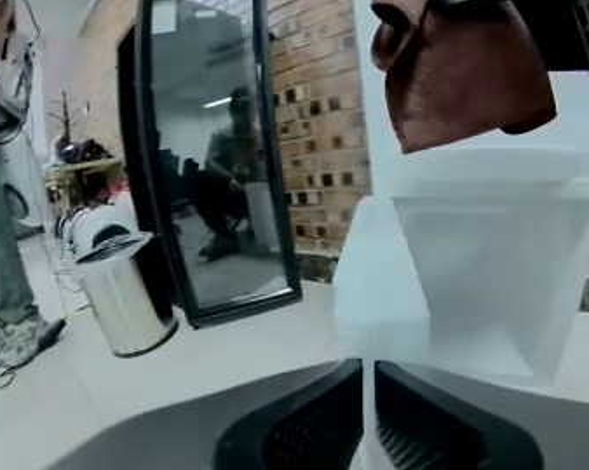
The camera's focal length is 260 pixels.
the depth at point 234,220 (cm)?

About 81.6 cm.

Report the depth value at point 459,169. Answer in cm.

About 24.7 cm.

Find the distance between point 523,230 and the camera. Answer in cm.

About 25.1 cm.

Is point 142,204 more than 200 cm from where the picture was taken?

No.

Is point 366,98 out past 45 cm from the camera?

No.

